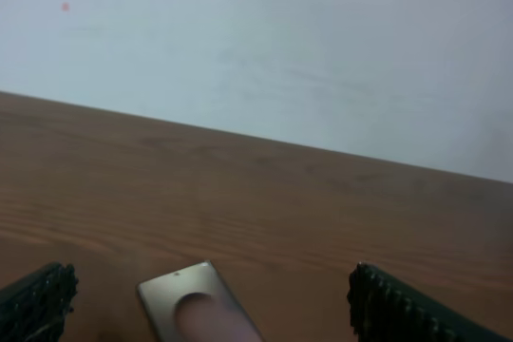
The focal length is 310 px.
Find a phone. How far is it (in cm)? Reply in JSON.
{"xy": [195, 312], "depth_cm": 25.9}
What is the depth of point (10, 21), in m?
0.51
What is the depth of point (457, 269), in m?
0.41
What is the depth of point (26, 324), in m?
0.08
